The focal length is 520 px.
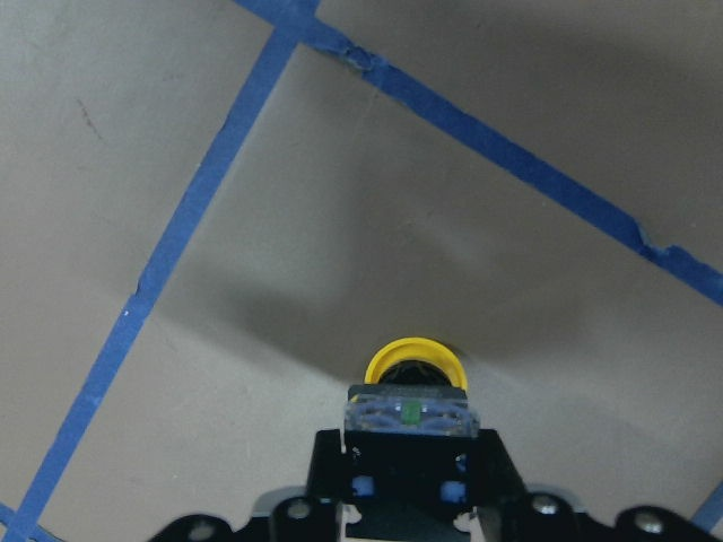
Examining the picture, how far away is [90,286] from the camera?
0.689 ft

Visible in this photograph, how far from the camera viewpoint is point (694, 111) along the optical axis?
0.186 metres

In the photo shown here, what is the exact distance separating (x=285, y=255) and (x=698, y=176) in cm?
15.5

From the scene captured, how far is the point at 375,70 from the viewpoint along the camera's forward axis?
19.0cm

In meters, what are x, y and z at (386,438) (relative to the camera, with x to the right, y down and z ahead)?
(0.006, 0.043, 0.136)

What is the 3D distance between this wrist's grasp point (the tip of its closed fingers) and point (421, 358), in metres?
0.047

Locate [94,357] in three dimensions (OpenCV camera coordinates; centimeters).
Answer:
(-11.1, 3.5, 21.5)

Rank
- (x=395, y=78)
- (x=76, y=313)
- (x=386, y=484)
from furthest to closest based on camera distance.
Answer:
(x=76, y=313), (x=395, y=78), (x=386, y=484)

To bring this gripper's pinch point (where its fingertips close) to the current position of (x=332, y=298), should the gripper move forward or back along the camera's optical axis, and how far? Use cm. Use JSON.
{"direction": "forward", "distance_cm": 4.4}

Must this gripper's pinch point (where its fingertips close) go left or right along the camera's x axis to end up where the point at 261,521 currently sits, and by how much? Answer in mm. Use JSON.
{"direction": "left", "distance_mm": 35}

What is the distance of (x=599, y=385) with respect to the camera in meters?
0.203

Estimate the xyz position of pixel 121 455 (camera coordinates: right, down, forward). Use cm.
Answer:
(-10.3, 7.7, 22.1)

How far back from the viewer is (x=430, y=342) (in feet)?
0.659

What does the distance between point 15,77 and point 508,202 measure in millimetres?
193

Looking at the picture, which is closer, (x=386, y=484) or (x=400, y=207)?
(x=386, y=484)

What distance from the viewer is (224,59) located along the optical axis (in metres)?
0.193

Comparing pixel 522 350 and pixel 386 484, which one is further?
pixel 522 350

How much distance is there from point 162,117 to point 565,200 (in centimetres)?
15.4

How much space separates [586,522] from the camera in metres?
0.112

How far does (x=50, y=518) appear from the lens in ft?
0.747

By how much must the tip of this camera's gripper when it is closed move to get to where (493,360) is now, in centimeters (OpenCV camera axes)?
(3.8, -2.3, 4.4)

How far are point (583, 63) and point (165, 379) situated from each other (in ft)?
0.656

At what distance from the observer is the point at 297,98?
194 mm

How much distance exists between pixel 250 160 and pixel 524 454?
0.517 feet

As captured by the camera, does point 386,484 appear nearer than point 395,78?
Yes

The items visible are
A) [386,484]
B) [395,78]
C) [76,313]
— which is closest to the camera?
[386,484]

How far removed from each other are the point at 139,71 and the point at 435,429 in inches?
6.53
